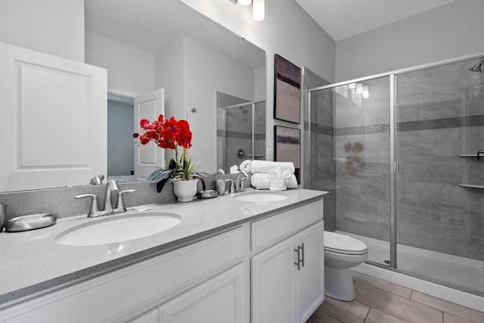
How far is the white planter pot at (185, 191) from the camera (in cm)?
124.4
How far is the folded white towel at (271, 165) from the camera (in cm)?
178.0
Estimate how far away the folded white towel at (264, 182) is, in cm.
176.2
